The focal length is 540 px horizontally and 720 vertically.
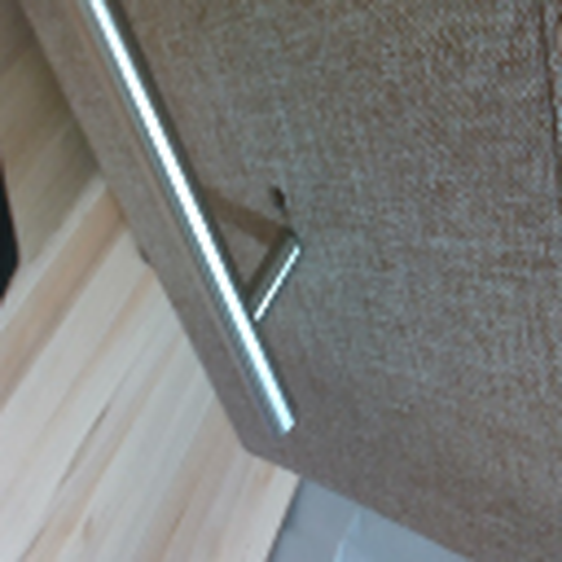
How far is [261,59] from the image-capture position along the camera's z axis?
151 millimetres

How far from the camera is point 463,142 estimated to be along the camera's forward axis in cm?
12.5

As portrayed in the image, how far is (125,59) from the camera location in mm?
134

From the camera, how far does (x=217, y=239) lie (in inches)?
6.21

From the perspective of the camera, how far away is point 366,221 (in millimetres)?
157

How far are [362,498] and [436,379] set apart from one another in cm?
9.3

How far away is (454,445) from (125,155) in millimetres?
155

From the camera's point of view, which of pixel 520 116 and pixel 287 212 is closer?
pixel 520 116

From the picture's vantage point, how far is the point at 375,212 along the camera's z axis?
0.15m

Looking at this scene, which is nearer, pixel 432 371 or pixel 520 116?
pixel 520 116

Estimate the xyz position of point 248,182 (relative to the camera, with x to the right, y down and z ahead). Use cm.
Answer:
(-1.1, -2.5, 18.2)

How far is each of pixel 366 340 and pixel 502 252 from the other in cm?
6.2

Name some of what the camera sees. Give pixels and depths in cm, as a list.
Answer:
- silver handle (186, 221): 15.1 cm

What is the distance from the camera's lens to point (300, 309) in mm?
201

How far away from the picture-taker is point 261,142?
0.17m

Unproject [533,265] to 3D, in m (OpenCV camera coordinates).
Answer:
(0.060, -0.002, 0.131)

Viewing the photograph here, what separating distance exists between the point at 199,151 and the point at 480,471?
12.7cm
